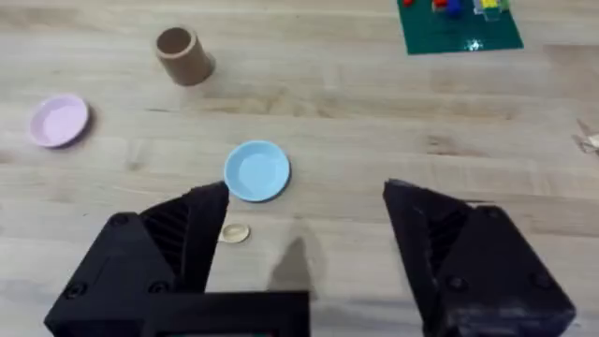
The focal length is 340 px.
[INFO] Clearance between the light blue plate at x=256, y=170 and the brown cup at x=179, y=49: 5 inches
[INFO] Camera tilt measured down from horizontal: 68 deg
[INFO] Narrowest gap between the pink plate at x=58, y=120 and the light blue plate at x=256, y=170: 8 inches
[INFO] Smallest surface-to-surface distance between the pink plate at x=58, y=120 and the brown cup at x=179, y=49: 5 inches
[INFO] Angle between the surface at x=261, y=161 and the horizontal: 4 deg
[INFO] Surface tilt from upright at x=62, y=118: 85 deg
